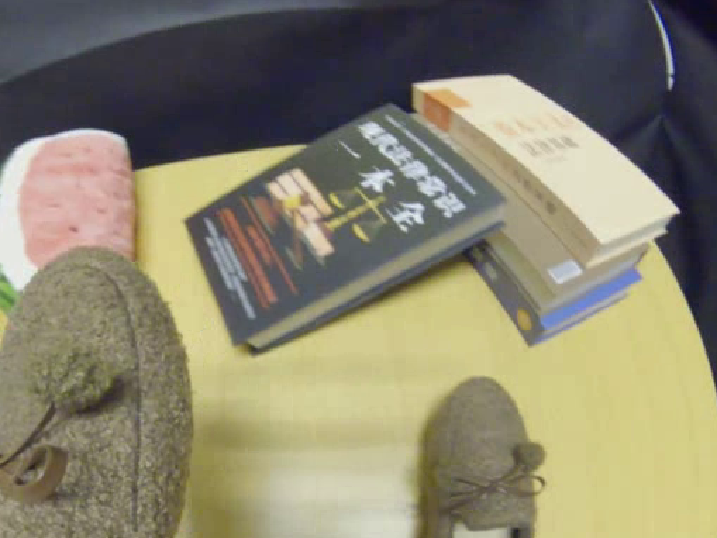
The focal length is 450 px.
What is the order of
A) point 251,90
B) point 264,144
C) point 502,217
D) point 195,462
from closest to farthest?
point 195,462
point 502,217
point 251,90
point 264,144

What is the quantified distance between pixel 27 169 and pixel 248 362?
31.9 centimetres

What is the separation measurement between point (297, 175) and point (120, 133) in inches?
13.66

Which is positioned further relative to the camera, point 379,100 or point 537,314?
point 379,100

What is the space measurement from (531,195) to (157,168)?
18.07 inches

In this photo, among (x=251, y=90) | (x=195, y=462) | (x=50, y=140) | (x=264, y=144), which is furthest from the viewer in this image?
(x=264, y=144)

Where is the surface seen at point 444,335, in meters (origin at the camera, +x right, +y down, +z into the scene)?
(0.082, 0.065, 0.417)

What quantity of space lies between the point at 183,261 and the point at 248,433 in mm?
225

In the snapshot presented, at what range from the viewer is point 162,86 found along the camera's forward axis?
550 millimetres

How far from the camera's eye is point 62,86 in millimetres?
493

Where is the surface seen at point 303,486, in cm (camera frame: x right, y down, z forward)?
(-3.3, 19.0, 31.3)

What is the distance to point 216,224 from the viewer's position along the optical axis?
426 mm

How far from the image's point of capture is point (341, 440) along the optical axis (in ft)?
1.126

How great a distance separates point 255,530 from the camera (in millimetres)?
283

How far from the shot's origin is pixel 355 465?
329 mm

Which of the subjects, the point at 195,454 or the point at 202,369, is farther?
the point at 202,369

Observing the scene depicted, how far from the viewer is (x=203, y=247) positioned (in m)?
0.416

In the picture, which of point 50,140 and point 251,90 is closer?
point 50,140

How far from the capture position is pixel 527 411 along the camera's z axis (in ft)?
1.219

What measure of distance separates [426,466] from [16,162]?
1.695 ft

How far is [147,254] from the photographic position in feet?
1.524

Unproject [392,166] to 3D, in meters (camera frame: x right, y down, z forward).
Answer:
(0.037, -0.104, 0.400)

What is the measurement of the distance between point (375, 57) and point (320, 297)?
1.513 feet
